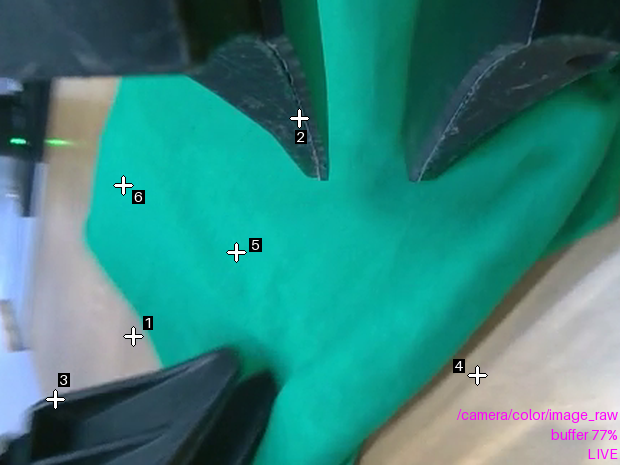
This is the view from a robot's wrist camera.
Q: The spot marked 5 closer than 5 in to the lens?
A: No
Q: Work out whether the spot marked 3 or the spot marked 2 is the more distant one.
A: The spot marked 3
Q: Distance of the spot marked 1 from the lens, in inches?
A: 14.6 in
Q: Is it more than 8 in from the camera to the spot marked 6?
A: Yes
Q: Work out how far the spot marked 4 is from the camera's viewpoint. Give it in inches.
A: 5.8 in
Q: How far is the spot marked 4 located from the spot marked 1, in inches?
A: 10.9 in
